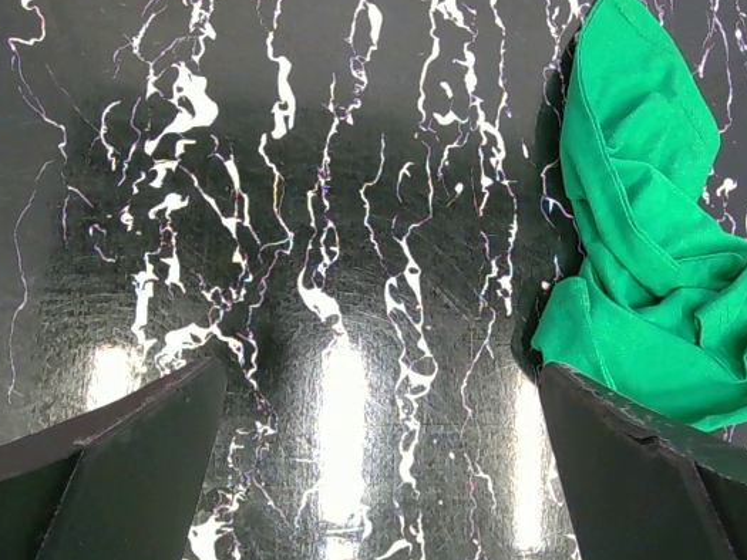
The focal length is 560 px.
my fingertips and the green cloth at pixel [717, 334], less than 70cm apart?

Yes

